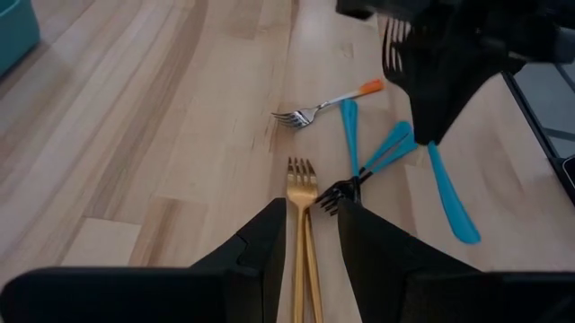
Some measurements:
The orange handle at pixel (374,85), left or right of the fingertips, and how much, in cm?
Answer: right by 9.7
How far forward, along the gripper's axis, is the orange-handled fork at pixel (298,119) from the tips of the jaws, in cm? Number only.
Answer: 21.3
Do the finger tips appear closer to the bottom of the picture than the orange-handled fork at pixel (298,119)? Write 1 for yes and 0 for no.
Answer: 1
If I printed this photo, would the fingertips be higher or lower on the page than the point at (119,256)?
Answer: higher
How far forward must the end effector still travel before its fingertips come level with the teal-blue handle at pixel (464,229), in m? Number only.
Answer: 0.069
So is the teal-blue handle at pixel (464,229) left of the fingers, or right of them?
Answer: right
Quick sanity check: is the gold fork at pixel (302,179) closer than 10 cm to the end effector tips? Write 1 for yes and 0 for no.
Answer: 0
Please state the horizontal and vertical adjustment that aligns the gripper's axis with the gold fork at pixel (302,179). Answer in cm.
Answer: right by 0.1 and down by 4.4
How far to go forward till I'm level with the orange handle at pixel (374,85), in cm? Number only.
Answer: 28.6
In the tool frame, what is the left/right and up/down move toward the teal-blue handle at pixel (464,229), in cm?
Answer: right by 10.5 and down by 5.0
